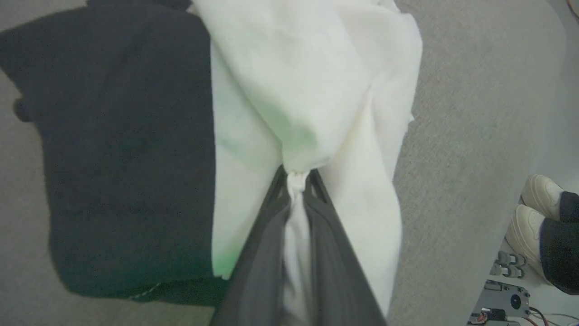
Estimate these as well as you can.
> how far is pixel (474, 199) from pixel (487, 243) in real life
roughly 3.5 cm
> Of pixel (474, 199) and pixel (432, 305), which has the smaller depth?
Pixel (432, 305) is closer to the camera.
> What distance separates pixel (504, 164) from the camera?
Maybe 19.2 cm.
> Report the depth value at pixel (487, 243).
Depth: 16.7 cm.
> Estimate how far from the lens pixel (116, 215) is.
11.5 cm from the camera.
